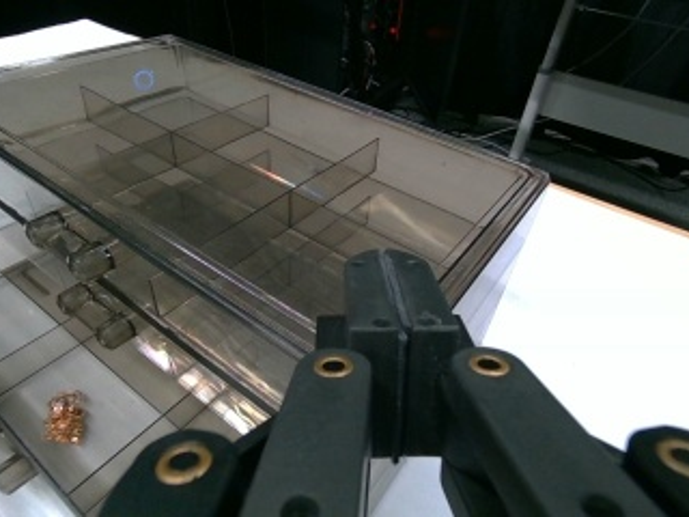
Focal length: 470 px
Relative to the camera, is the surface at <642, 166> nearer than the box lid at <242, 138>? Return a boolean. false
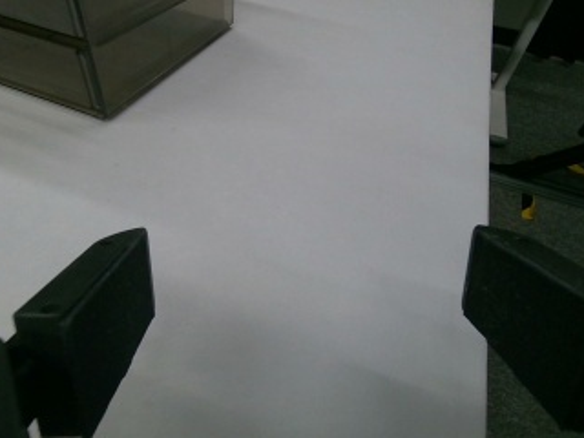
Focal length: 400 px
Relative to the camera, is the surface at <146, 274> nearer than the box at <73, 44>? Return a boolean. true
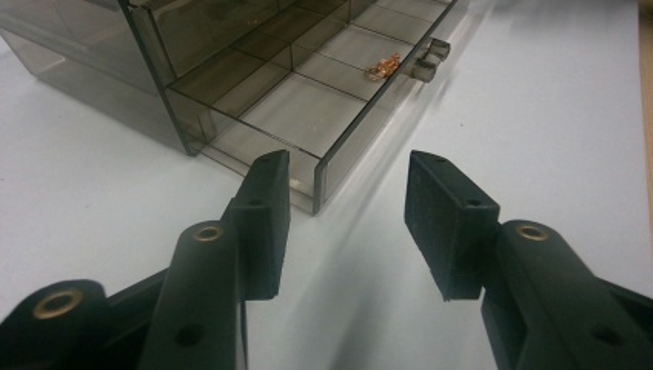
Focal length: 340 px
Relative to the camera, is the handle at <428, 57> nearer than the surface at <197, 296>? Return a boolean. false
